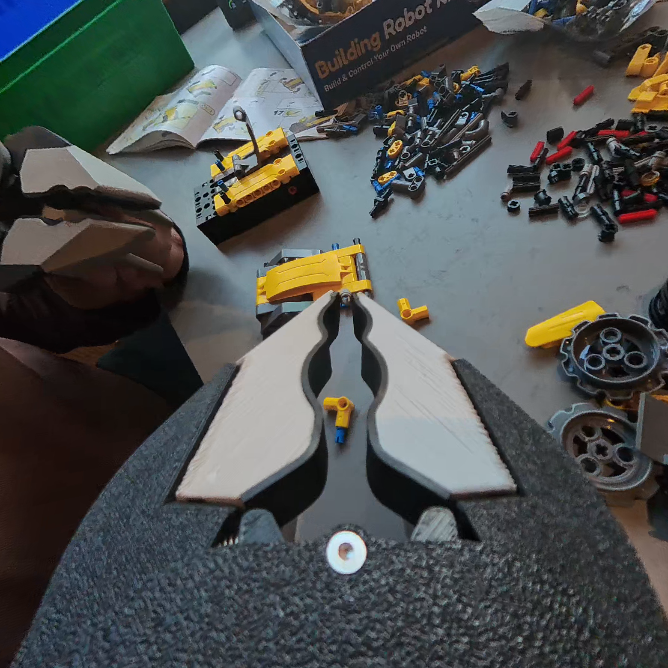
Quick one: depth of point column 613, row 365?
~14.5 centimetres.

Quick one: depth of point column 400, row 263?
~22.8 centimetres.

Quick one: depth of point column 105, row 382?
~33.3 centimetres.

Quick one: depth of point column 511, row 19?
~24.6 centimetres.

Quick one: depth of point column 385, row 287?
~22.3 centimetres.

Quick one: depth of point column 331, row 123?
~32.9 centimetres.

